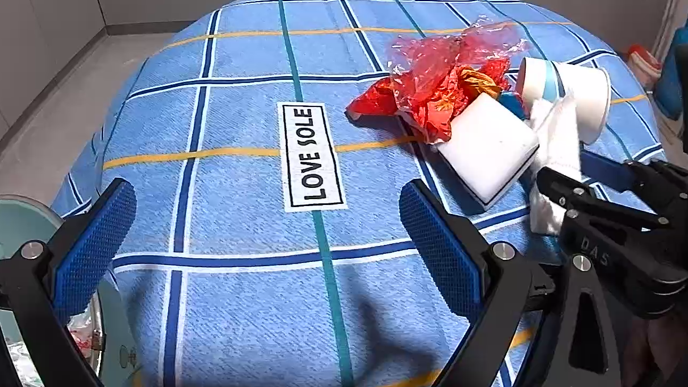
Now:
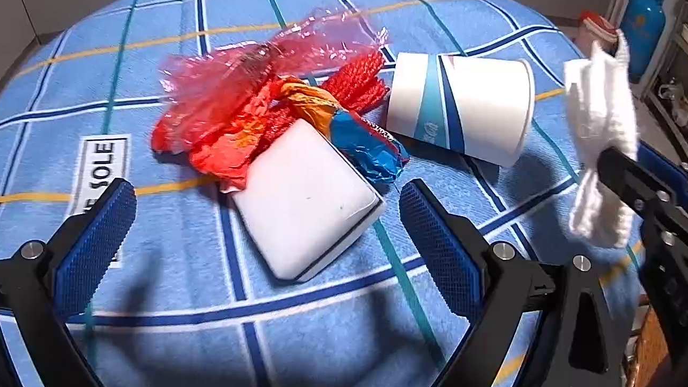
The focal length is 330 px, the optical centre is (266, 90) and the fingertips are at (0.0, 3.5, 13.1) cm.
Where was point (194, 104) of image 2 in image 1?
[418, 74]
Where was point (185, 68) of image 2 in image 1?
[407, 48]
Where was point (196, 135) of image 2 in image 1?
[416, 99]
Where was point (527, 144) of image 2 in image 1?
[601, 136]
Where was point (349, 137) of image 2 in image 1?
[514, 107]
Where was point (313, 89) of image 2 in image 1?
[482, 75]
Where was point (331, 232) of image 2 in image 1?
[513, 167]
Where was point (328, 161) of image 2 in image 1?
[509, 118]
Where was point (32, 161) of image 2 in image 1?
[225, 121]
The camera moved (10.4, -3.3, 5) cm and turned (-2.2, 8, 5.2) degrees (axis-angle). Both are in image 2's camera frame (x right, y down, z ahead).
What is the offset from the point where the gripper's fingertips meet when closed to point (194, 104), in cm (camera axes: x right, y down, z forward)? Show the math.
Match in image 1: (418, 74)
Lens distortion: too large to triangulate
Depth ≈ 16.1 cm
Right of the camera = (x - centre x) × depth / focal length = (194 - 266) × 16.1 / 330 = -3.5 cm
Down from the camera = (y - centre y) × depth / focal length = (104 - 90) × 16.1 / 330 = 0.7 cm
Offset = (right, down, depth) - fingertips = (-3.5, 0.7, 16.1) - (0.0, 3.5, 13.1) = (-3.5, -2.8, 3.0) cm
Would closing now pinch that exact spot? no
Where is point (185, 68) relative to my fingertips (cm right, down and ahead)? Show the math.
Match in image 1: (407, 48)
Lens distortion: too large to triangulate
Depth ≈ 16.0 cm
Right of the camera = (x - centre x) × depth / focal length = (185 - 266) × 16.0 / 330 = -3.9 cm
Down from the camera = (y - centre y) × depth / focal length = (68 - 90) × 16.0 / 330 = -1.1 cm
Offset = (right, down, depth) - fingertips = (-3.9, -1.1, 16.0) - (0.0, 3.5, 13.1) = (-3.9, -4.6, 2.9) cm
Would closing now pinch that exact spot? no
